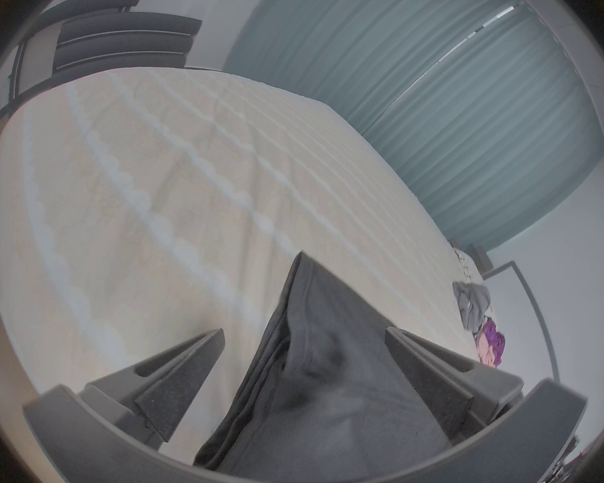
The depth of pixel <318, 240> is 20.3 centimeters.
Of pixel <197, 250> and pixel <245, 95>, the one nearer the lens is pixel <197, 250>.
A string stretched from pixel <300, 118> to pixel <318, 240> would measure 42.1 centimeters.
The camera sees pixel <263, 313> at a depth of 12.3 centimeters.
Of pixel <300, 118> and pixel <313, 145>, the one with the larger depth is pixel <300, 118>.
Pixel <263, 328> lies at a distance from pixel <263, 313> of about 1.1 centimeters.
The scene depth at pixel <263, 328> is 11.7 centimeters.
In the real scene, pixel <245, 95> and pixel <313, 145> are separated by 20.4 centimeters, point to point.
